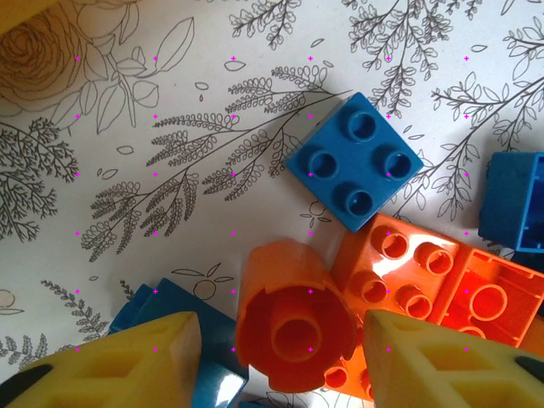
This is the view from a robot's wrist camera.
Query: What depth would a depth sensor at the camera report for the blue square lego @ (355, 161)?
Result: 0.101 meters.
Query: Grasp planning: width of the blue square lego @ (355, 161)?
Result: 0.031 meters.
